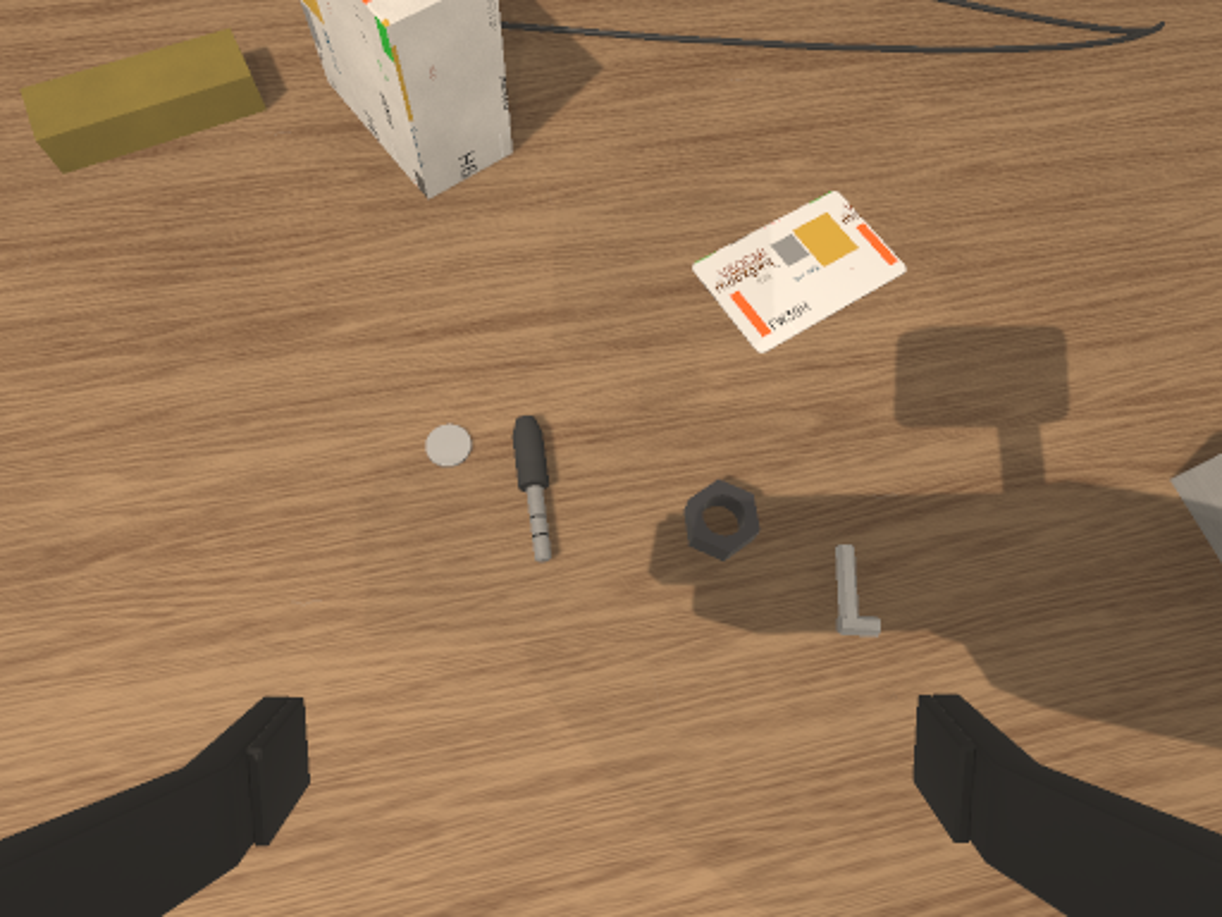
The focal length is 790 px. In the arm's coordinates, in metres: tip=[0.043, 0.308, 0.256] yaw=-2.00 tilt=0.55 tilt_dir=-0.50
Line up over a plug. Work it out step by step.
Plug: at (533, 478)
Where the gripper would land: (588, 762)
Gap right in the picture ≈ -0.022 m
Gap up in the picture ≈ 0.102 m
Picture right, in the arm's axes = (cos(yaw), sin(yaw)) = (cos(-2.00), sin(-2.00)) = (-0.416, -0.909)
Picture up, in the arm's axes = (-sin(yaw), cos(yaw)) = (0.909, -0.416)
Move = gap right × picture right + gap up × picture up = -0.022 × (-0.416, -0.909) + 0.102 × (0.909, -0.416) = (0.102, -0.022) m
Goal = tip + move = (0.043, 0.308) + (0.102, -0.022) = (0.145, 0.286) m
Distance to move = √(0.102² + (-0.022)²) = 0.104 m
Lined up before moving (within 0.02 m)? 0.104 ≥ 0.02, so no
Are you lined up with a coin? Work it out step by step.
Coin: at (447, 445)
Where the gripper would land: (588, 762)
Gap right in the picture ≈ -0.058 m
Gap up in the picture ≈ 0.120 m
Picture right, in the arm's axes = (cos(yaw), sin(yaw)) = (cos(-2.00), sin(-2.00)) = (-0.416, -0.909)
Picture up, in the arm's axes = (-sin(yaw), cos(yaw)) = (0.909, -0.416)
Move = gap right × picture right + gap up × picture up = -0.058 × (-0.416, -0.909) + 0.120 × (0.909, -0.416) = (0.133, 0.003) m
Goal = tip + move = (0.043, 0.308) + (0.133, 0.003) = (0.176, 0.311) m
Distance to move = √(0.133² + 0.003²) = 0.133 m
Lined up (within 0.02 m)? 0.133 ≥ 0.02, so no
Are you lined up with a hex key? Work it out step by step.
Hex key: at (848, 598)
Where the gripper would land: (588, 762)
Gap right in the picture ≈ 0.098 m
Gap up in the picture ≈ 0.058 m
Picture right, in the arm's axes = (cos(yaw), sin(yaw)) = (cos(-2.00), sin(-2.00)) = (-0.416, -0.909)
Picture up, in the arm's axes = (-sin(yaw), cos(yaw)) = (0.909, -0.416)
Move = gap right × picture right + gap up × picture up = 0.098 × (-0.416, -0.909) + 0.058 × (0.909, -0.416) = (0.012, -0.113) m
Goal = tip + move = (0.043, 0.308) + (0.012, -0.113) = (0.055, 0.195) m
Distance to move = √(0.012² + (-0.113)²) = 0.114 m
Lined up (within 0.02 m)? 0.114 ≥ 0.02, so no
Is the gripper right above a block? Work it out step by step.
Block: at (142, 101)
Where the gripper would land: (588, 762)
Gap right in the picture ≈ -0.203 m
Gap up in the picture ≈ 0.278 m
Picture right, in the arm's axes = (cos(yaw), sin(yaw)) = (cos(-2.00), sin(-2.00)) = (-0.416, -0.909)
Picture up, in the arm's axes = (-sin(yaw), cos(yaw)) = (0.909, -0.416)
Move = gap right × picture right + gap up × picture up = -0.203 × (-0.416, -0.909) + 0.278 × (0.909, -0.416) = (0.337, 0.069) m
Goal = tip + move = (0.043, 0.308) + (0.337, 0.069) = (0.380, 0.377) m
Distance to move = √(0.337² + 0.069²) = 0.344 m
Lined up (within 0.02 m)? 0.344 ≥ 0.02, so no
